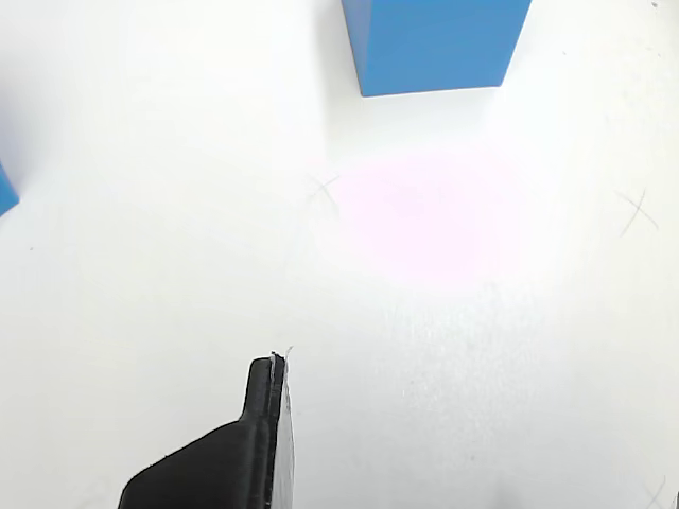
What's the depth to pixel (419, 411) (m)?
Around 0.199 m

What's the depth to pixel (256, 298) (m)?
Around 0.209 m

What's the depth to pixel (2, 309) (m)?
Around 0.202 m

